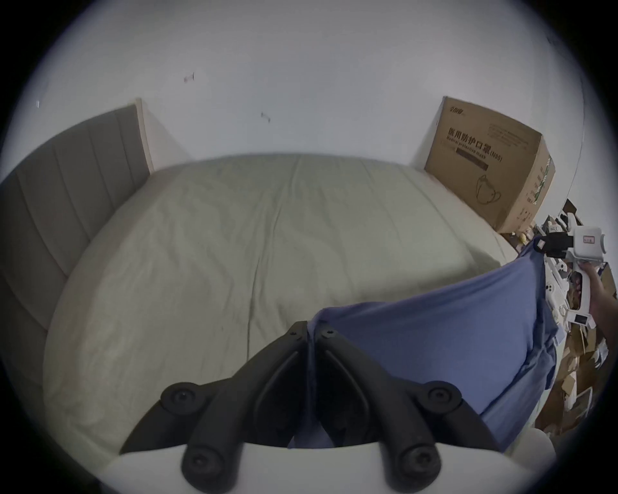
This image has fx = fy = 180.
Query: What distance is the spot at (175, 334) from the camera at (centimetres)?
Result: 18.5
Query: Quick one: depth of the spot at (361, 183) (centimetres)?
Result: 56.6
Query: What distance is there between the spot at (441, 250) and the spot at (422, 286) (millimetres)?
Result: 151
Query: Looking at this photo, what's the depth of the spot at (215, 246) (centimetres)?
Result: 30.7
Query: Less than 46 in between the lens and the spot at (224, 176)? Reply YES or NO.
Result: YES
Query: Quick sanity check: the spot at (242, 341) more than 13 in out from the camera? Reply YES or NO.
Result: NO
